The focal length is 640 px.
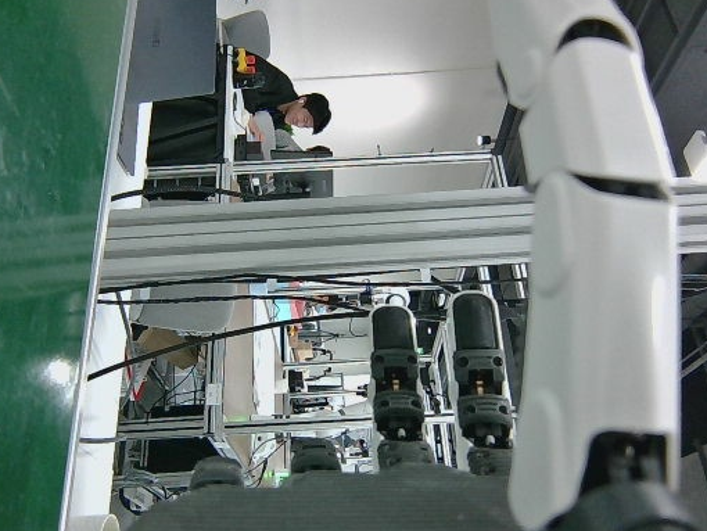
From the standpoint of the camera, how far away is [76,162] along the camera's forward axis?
0.335m

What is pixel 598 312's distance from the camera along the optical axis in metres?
0.084

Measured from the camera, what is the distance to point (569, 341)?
0.085m

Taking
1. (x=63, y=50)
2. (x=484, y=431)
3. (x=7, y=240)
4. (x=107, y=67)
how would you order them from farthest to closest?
(x=107, y=67) > (x=63, y=50) > (x=7, y=240) > (x=484, y=431)

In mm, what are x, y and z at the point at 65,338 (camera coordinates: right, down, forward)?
(-140, 36, 307)

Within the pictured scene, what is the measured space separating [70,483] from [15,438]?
0.213 ft

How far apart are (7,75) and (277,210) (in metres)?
0.299

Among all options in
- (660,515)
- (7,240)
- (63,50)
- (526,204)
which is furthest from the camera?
(526,204)

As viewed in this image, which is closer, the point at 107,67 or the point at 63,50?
the point at 63,50

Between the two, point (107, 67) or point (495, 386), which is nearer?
point (495, 386)

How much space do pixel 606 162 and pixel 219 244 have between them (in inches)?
18.15

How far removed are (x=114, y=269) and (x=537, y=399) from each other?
0.489 m

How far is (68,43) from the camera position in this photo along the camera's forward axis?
0.331 meters

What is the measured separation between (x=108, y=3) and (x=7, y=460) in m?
0.295

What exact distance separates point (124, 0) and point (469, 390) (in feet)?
1.258

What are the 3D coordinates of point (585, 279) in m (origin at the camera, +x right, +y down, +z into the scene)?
(0.030, 0.002, 0.085)

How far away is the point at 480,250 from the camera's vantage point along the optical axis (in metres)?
0.539

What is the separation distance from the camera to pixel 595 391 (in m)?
0.082

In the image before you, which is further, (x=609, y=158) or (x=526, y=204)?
(x=526, y=204)

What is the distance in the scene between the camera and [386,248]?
0.537 metres

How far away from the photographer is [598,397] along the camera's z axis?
82 millimetres

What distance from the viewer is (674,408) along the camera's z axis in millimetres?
84

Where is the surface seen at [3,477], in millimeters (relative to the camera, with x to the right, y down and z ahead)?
(-133, 81, 237)
